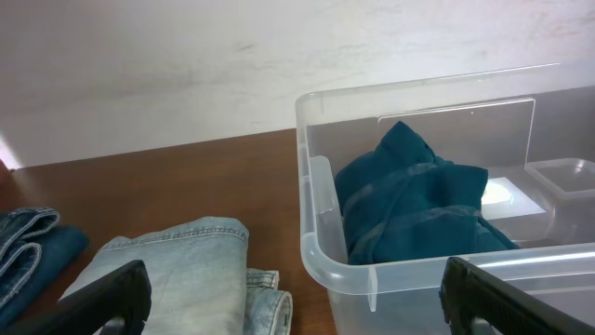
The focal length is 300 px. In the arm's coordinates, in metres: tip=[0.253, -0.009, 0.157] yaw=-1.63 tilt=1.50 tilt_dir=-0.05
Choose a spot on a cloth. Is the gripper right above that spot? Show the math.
Cloth: pixel (410, 194)
Where the gripper would land: below the picture
Gap right in the picture ≈ 0.093 m
Gap up in the picture ≈ 0.163 m
Picture right, in the arm's axes = (cos(yaw), sin(yaw)) = (cos(-1.63), sin(-1.63)) = (-0.059, -0.998)
Picture up, in the arm's axes = (-sin(yaw), cos(yaw)) = (0.998, -0.059)
Move = gap right × picture right + gap up × picture up = 0.093 × (-0.059, -0.998) + 0.163 × (0.998, -0.059) = (0.157, -0.102) m
Target = tip + move = (0.253, -0.009) + (0.157, -0.102) = (0.410, -0.111) m
Length of the move = √(0.157² + (-0.102)²) = 0.187 m
Lined up (within 0.02 m)? 0.187 ≥ 0.02, so no
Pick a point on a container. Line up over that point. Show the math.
Container: pixel (505, 121)
Where the gripper would land: below the picture
Gap right in the picture ≈ 0.249 m
Gap up in the picture ≈ 0.291 m
Picture right, in the arm's axes = (cos(yaw), sin(yaw)) = (cos(-1.63), sin(-1.63)) = (-0.059, -0.998)
Picture up, in the arm's axes = (-sin(yaw), cos(yaw)) = (0.998, -0.059)
Move = gap right × picture right + gap up × picture up = 0.249 × (-0.059, -0.998) + 0.291 × (0.998, -0.059) = (0.276, -0.266) m
Target = tip + move = (0.253, -0.009) + (0.276, -0.266) = (0.529, -0.275) m
Length of the move = √(0.276² + (-0.266)²) = 0.383 m
Already lined up (within 0.02 m)? 0.383 ≥ 0.02, so no
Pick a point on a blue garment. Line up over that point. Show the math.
Blue garment: pixel (40, 247)
Where the gripper would land: below the picture
Gap right in the picture ≈ -0.275 m
Gap up in the picture ≈ 0.153 m
Picture right, in the arm's axes = (cos(yaw), sin(yaw)) = (cos(-1.63), sin(-1.63)) = (-0.059, -0.998)
Picture up, in the arm's axes = (-sin(yaw), cos(yaw)) = (0.998, -0.059)
Move = gap right × picture right + gap up × picture up = -0.275 × (-0.059, -0.998) + 0.153 × (0.998, -0.059) = (0.169, 0.265) m
Target = tip + move = (0.253, -0.009) + (0.169, 0.265) = (0.422, 0.256) m
Length of the move = √(0.169² + 0.265²) = 0.314 m
Already lined up (within 0.02 m)? 0.314 ≥ 0.02, so no
